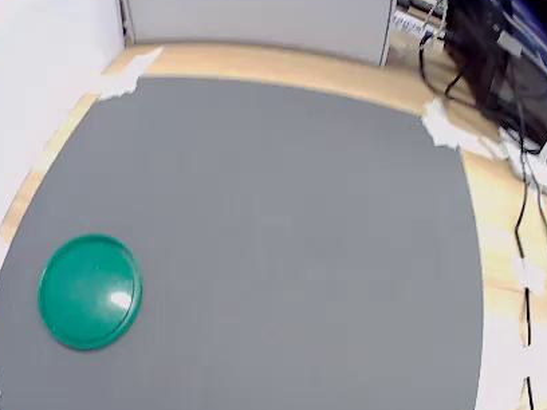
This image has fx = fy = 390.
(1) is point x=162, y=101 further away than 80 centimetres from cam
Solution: no
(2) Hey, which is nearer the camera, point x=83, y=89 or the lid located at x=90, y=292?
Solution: the lid located at x=90, y=292
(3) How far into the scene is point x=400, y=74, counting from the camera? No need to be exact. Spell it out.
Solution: forty-one centimetres
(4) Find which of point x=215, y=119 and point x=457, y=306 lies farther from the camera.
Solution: point x=215, y=119
